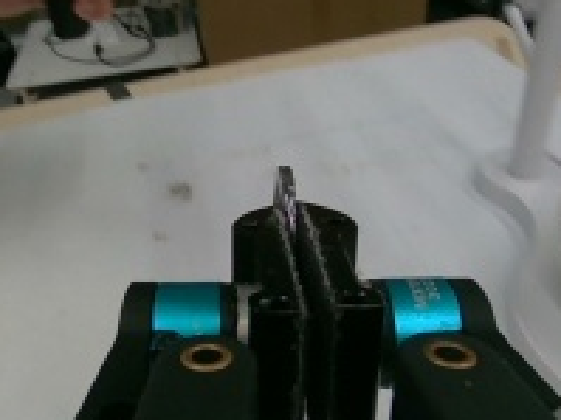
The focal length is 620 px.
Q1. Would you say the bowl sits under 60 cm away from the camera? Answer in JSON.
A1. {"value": null}

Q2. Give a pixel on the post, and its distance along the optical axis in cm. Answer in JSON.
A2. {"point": [542, 54], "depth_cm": 38}

